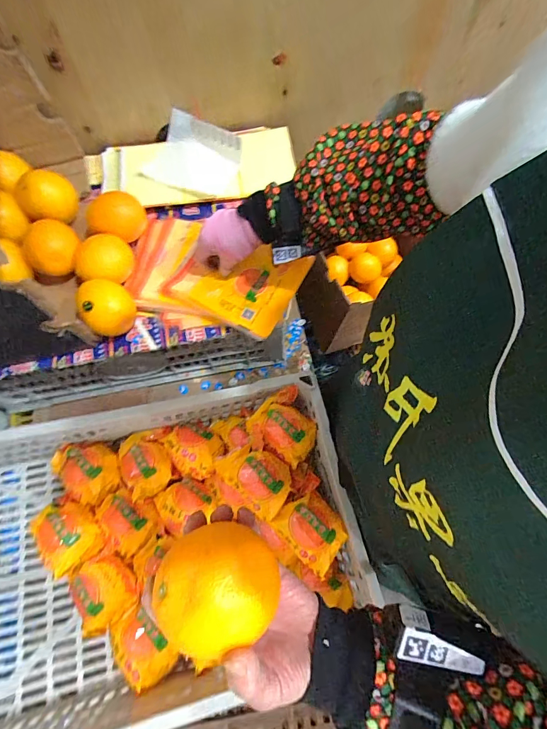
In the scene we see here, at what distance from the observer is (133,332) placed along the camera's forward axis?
0.580 metres

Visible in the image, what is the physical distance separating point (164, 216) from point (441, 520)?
2.152 feet

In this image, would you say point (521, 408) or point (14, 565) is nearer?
point (521, 408)

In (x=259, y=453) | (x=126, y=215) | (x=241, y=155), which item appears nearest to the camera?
(x=259, y=453)

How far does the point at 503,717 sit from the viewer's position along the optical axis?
226mm

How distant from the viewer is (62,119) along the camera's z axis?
0.647 meters

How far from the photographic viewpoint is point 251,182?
0.747 meters

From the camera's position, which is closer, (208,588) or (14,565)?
(208,588)

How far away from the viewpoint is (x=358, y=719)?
0.249 metres

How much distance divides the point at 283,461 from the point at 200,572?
0.323 metres

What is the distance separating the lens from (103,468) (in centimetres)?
55.0

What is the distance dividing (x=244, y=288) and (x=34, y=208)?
0.385 meters

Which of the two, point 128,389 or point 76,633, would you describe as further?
point 128,389

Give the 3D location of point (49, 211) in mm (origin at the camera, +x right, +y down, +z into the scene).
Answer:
(-386, -263, 616)

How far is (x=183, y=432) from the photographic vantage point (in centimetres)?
58.6

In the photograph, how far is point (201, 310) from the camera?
22.34 inches

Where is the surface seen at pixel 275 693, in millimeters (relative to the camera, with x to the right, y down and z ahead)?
(1, 214, 232)

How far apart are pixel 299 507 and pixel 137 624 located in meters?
0.262

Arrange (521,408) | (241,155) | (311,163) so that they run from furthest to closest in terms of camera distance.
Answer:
(241,155)
(311,163)
(521,408)

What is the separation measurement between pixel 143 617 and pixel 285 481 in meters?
0.263

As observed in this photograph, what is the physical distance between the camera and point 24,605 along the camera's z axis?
20.89 inches

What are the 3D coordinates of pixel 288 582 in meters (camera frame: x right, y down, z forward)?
(0.012, 0.173, 0.284)

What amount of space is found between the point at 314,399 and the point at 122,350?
31.4 cm
